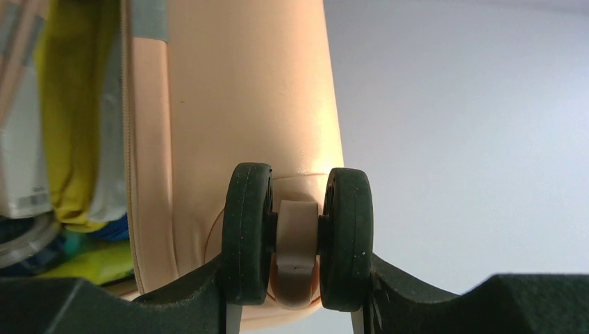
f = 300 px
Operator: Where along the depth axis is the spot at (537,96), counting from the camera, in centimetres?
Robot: 48.9
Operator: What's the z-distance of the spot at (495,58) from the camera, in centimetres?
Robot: 50.2
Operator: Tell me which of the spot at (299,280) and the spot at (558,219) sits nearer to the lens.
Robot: spot at (299,280)
